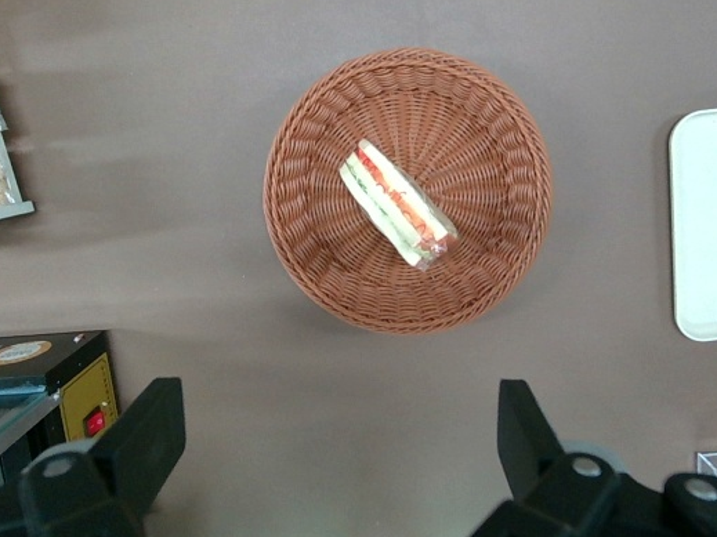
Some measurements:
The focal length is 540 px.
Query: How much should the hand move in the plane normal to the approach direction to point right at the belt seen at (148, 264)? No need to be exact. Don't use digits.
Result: no belt visible
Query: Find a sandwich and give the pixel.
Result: (398, 204)
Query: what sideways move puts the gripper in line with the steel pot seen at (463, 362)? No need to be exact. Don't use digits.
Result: no steel pot in this image
